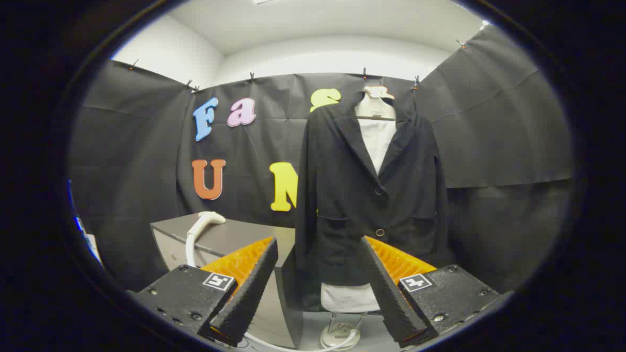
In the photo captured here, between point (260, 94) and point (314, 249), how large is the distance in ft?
3.507

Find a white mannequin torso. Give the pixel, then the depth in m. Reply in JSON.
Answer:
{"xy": [375, 109], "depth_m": 0.491}

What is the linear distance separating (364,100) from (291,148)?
1.804 ft

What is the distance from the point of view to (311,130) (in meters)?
0.525

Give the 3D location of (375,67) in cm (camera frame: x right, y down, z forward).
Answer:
(46.7, -95.5, 97.8)

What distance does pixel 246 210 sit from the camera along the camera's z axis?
978mm

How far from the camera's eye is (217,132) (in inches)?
38.62

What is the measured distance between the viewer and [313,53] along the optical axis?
1131 millimetres

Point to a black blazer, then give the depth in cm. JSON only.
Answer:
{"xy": [371, 196], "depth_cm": 44.3}

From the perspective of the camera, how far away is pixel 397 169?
439mm

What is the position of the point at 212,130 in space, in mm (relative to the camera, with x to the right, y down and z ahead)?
(-702, -352, 983)

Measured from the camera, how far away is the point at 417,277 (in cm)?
6.5

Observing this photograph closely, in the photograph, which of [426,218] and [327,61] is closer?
[426,218]

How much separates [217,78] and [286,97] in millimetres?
936

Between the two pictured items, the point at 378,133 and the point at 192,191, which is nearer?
the point at 378,133

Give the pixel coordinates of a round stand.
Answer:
[340,336]

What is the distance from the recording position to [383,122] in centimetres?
46.9

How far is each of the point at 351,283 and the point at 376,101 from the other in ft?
2.224

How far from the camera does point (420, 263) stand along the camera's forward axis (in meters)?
0.084

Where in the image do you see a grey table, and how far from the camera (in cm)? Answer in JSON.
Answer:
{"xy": [245, 236], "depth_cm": 51.2}
